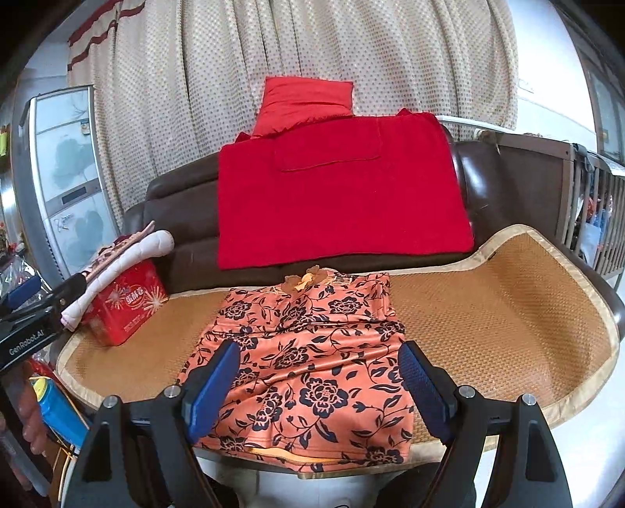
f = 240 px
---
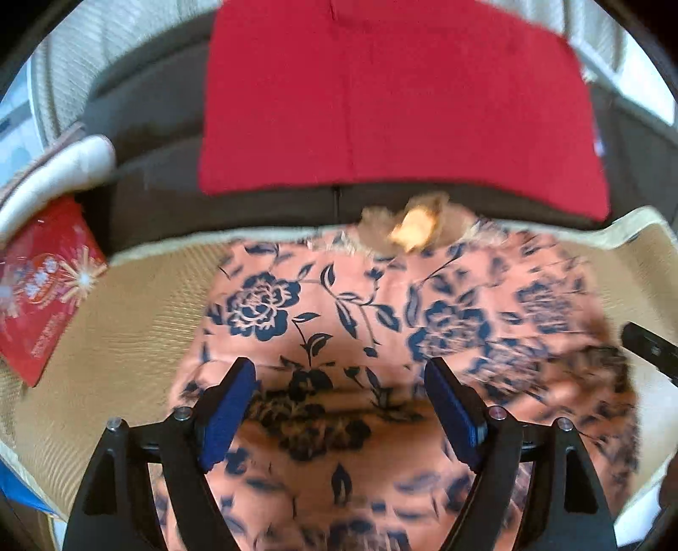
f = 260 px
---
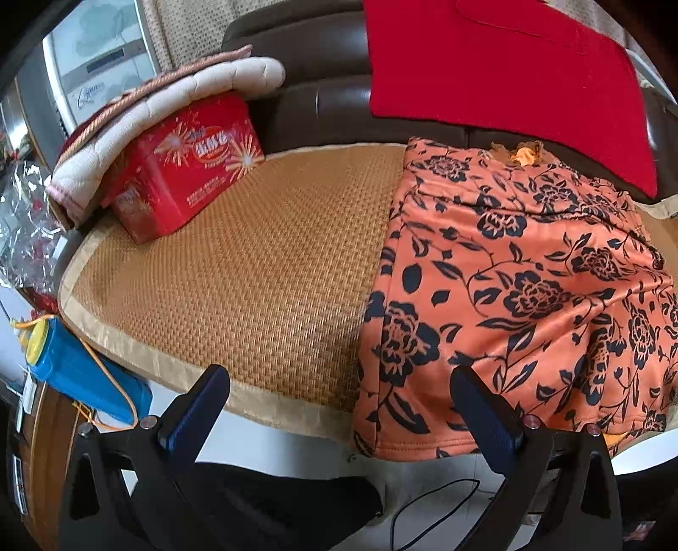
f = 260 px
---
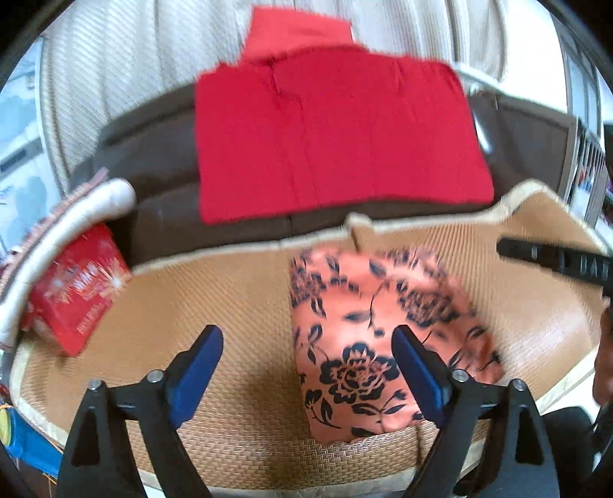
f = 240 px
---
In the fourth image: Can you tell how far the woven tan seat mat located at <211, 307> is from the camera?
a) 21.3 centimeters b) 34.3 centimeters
b
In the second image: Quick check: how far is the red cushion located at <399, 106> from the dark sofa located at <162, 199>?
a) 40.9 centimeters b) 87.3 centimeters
a
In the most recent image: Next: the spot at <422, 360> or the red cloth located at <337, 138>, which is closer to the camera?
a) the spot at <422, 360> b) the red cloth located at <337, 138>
a
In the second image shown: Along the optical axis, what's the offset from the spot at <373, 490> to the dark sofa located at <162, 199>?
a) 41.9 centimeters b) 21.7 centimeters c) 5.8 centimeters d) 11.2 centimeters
b
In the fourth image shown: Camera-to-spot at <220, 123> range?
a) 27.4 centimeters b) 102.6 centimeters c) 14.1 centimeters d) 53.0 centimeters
d
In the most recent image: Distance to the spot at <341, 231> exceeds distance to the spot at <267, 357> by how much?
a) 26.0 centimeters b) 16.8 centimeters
a
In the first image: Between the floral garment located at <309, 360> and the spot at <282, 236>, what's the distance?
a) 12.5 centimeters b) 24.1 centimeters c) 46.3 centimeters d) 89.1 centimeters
c
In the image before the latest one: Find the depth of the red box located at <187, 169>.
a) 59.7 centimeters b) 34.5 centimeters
b
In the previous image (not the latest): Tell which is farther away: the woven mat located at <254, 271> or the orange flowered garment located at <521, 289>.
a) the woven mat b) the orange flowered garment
a
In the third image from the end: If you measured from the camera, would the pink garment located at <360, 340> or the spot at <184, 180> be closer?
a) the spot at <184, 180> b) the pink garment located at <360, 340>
b
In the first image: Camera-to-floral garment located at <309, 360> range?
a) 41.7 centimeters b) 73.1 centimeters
a
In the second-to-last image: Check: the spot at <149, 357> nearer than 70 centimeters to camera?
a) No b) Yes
b
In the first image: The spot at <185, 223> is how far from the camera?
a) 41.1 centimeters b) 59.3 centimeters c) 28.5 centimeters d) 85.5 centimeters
d
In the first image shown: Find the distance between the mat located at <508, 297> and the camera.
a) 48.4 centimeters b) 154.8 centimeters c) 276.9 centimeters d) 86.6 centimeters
a
